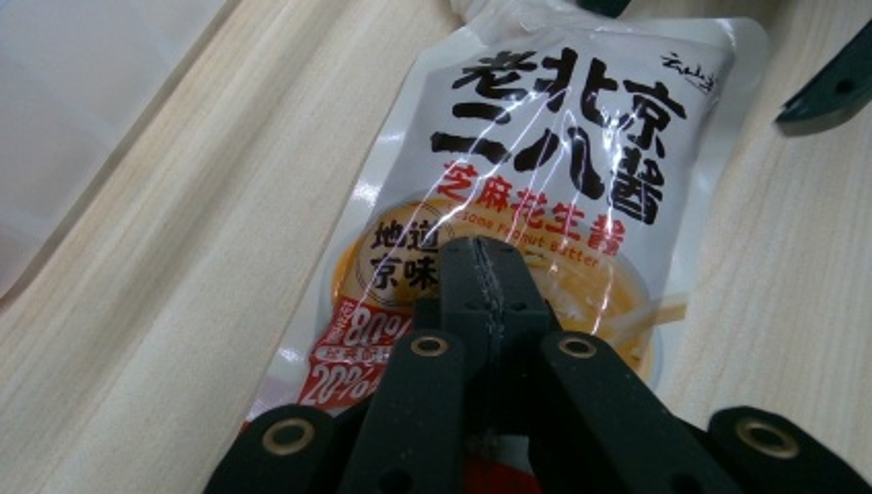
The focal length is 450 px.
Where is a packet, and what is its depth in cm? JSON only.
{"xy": [552, 147], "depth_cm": 10.5}
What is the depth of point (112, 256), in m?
0.110
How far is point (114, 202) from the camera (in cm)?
11.3
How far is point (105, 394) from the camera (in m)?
0.101
